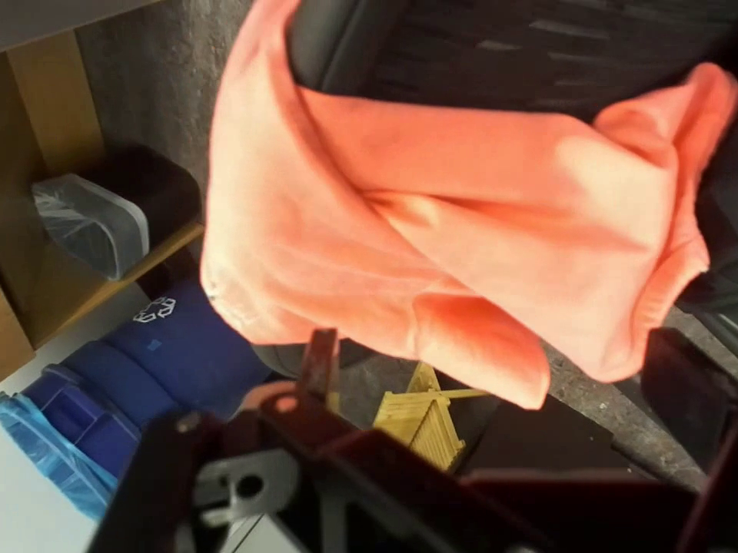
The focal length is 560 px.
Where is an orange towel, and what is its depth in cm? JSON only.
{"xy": [452, 231], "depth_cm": 19.0}
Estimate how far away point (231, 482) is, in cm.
11.3
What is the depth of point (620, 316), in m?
0.221
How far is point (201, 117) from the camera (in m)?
1.657
